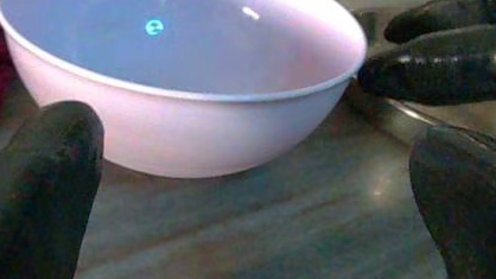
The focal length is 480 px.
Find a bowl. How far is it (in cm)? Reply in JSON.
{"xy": [179, 59], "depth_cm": 23.8}
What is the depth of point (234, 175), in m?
0.200
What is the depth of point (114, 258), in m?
0.157
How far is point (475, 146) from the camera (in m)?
0.083
